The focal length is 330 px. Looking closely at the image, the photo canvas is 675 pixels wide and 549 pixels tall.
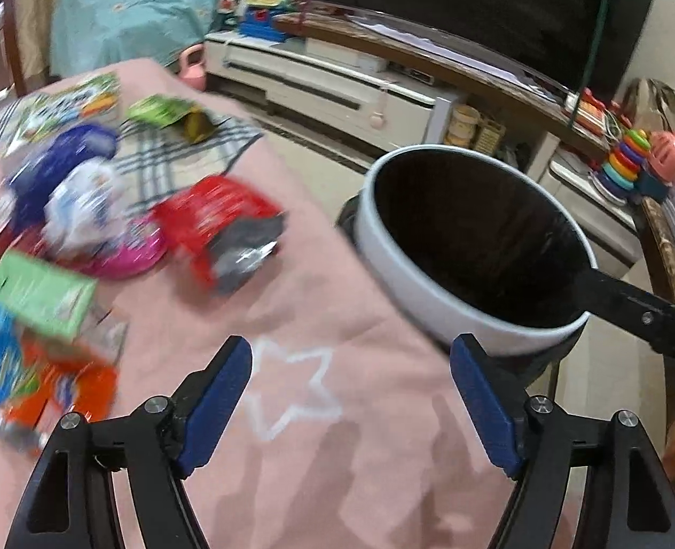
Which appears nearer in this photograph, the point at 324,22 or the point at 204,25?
the point at 324,22

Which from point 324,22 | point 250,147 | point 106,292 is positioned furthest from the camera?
point 324,22

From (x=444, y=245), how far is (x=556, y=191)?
748 mm

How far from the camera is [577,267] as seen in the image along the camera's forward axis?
0.734 feet

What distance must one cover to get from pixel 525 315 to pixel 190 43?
172.9cm

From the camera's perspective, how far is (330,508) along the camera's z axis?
4.91 inches

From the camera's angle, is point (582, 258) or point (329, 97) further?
point (329, 97)

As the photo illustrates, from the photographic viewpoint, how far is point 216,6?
1122 mm

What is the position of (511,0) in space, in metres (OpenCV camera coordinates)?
(0.550, -0.857, 0.658)

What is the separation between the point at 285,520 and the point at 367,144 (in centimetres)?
119.2

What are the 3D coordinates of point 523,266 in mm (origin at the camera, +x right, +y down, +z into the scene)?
(188, -6, 297)

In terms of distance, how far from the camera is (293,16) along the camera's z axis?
0.980 m

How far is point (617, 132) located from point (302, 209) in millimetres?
1065

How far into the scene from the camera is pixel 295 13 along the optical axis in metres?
1.012

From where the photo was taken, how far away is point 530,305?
28.0 cm

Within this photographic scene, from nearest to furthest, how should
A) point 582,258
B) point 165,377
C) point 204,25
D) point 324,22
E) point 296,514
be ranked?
point 296,514, point 165,377, point 582,258, point 324,22, point 204,25

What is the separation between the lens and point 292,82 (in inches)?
43.93

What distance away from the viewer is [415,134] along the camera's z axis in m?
1.002

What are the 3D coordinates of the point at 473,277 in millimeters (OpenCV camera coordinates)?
(153, 4, 349)

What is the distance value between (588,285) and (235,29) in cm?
172.7

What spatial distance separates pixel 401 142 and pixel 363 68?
1.002ft

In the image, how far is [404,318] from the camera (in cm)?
18.3

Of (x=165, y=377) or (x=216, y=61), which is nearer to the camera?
(x=165, y=377)
